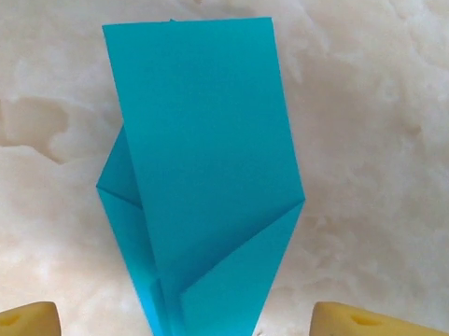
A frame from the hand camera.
Operator: tcp to the slim teal paper plane along the approach axis, how far
Robot: 6.7 cm
Operator: In the wrist view, how should the gripper be shifted to sit in line with the slim teal paper plane?
Robot: 0.6 cm to the right, 0.5 cm up
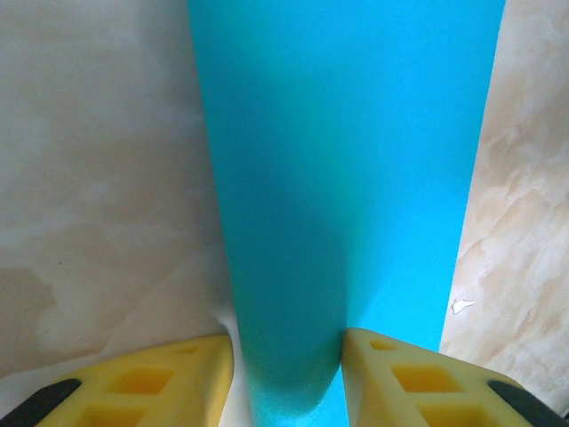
Operator: tcp to the small whitish fleck along the approach axis, how far
Robot: 4.6 cm
Operator: In the wrist view, how should the gripper be shifted to sit in line with the teal paper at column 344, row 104?
Robot: 1.4 cm to the right, 6.0 cm up
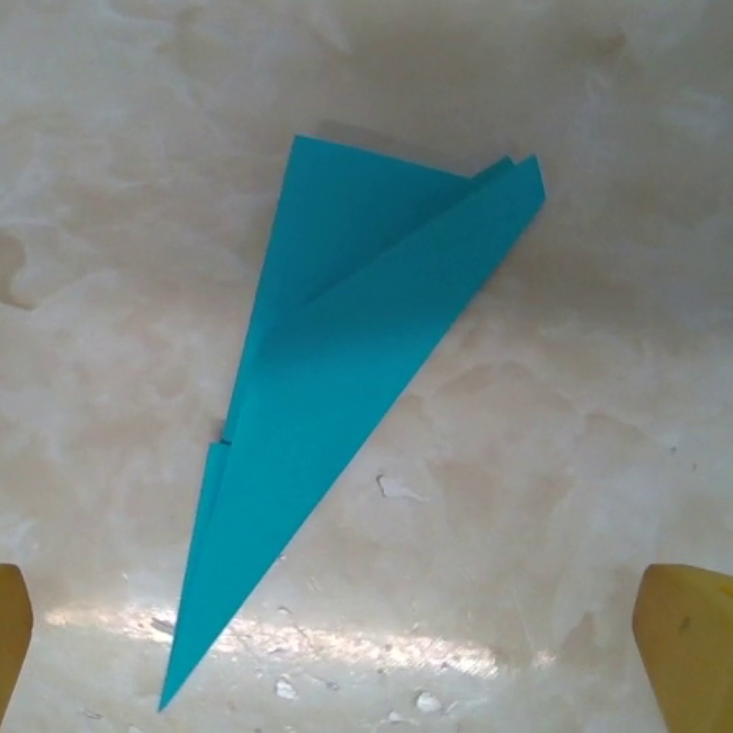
Operator: tcp to the slim teal paper plane along the approach axis, how far
Robot: 12.2 cm
Operator: In the wrist view, how should the gripper be shifted to sit in line with the slim teal paper plane?
Robot: 1.7 cm to the right, 2.1 cm up
